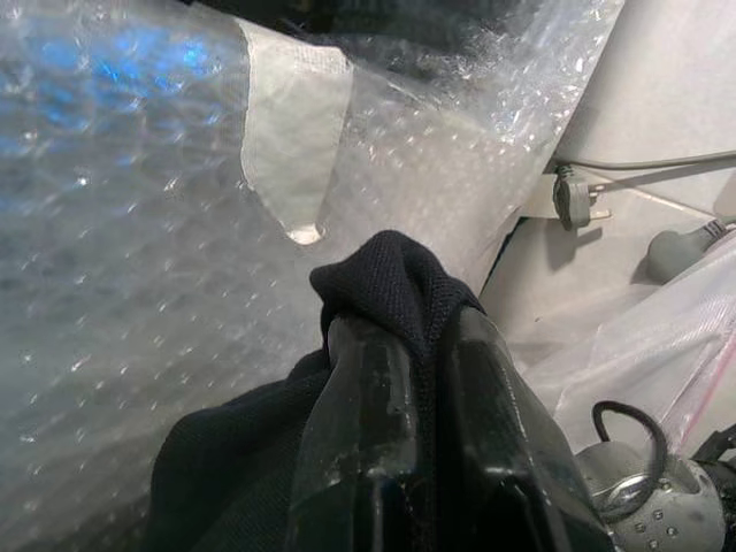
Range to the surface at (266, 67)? 112 mm
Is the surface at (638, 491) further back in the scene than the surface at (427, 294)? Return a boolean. true
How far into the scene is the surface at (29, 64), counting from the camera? 76 mm
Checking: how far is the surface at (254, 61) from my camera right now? 109 mm
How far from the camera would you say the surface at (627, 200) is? 449 mm
